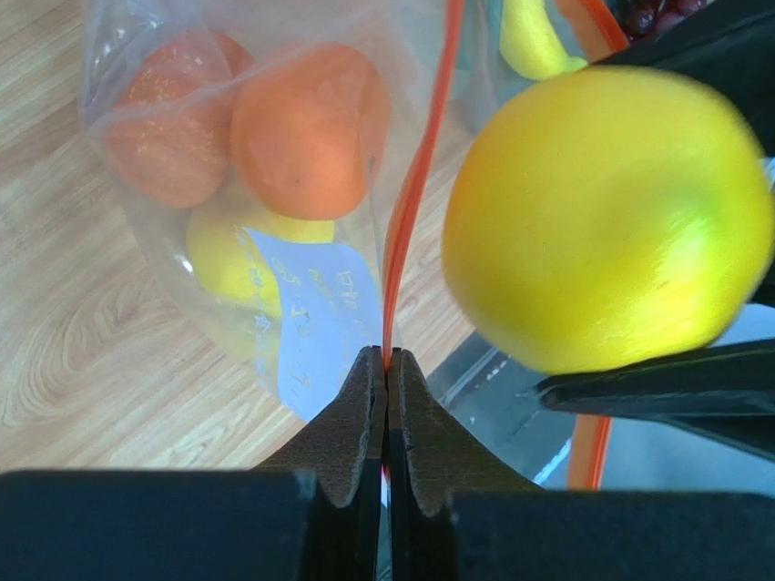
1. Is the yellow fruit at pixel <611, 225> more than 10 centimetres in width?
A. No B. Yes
A
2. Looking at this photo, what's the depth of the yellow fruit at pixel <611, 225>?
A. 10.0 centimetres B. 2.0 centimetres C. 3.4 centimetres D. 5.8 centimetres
A
